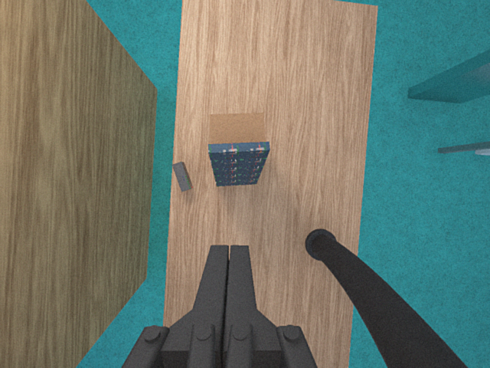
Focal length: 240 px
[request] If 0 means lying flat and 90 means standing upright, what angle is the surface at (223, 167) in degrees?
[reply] 73
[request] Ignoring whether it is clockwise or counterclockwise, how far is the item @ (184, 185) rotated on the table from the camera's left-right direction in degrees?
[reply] 71
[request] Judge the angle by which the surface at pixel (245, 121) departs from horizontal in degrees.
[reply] 0
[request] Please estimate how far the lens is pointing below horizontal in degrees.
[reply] 85
